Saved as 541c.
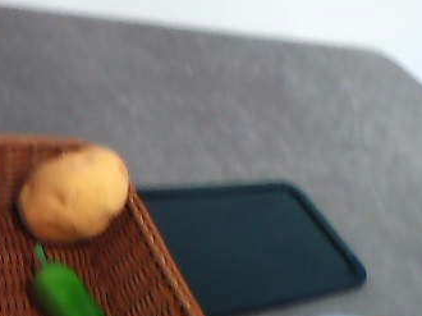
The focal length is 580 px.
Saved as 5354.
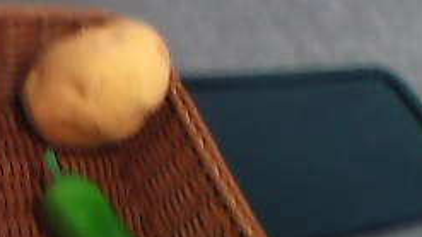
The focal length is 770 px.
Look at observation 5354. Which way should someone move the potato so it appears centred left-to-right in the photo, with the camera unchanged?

right

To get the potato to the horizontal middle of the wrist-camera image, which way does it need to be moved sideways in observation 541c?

right

